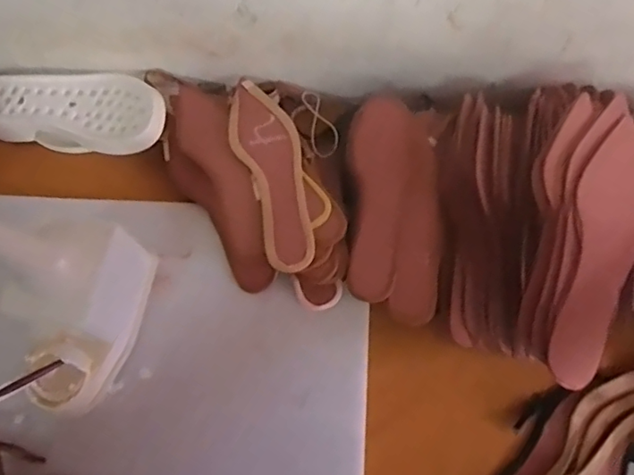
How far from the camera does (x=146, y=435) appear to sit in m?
0.596

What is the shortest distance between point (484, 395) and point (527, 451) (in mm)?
68

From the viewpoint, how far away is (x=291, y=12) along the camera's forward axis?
2.004 feet

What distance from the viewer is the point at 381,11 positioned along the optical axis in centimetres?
59.9

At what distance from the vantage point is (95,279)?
0.546 meters

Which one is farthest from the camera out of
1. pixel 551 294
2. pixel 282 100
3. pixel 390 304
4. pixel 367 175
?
pixel 282 100

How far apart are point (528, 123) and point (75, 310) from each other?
518 mm

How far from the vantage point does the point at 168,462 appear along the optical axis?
0.587 metres

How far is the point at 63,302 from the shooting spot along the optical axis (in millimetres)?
526

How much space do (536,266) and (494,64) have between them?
0.868 feet

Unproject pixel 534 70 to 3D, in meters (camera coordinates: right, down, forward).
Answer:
(0.263, -0.203, 0.669)

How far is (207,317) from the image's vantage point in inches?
24.82

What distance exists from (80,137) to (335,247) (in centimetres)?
36.5

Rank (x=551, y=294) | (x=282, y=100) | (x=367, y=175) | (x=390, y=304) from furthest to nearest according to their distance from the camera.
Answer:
(x=282, y=100)
(x=367, y=175)
(x=390, y=304)
(x=551, y=294)

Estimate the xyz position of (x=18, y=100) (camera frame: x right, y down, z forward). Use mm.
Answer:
(-380, -174, 696)

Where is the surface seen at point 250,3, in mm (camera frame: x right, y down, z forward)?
(-72, -256, 600)

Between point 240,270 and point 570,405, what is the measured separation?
0.387 m

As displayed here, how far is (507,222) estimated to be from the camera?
0.584 m

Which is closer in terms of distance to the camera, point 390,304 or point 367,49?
point 390,304

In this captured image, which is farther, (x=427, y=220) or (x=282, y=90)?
(x=282, y=90)

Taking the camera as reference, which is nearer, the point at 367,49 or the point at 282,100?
the point at 367,49

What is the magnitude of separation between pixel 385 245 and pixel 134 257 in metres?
0.278

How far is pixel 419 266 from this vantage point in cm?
60.2
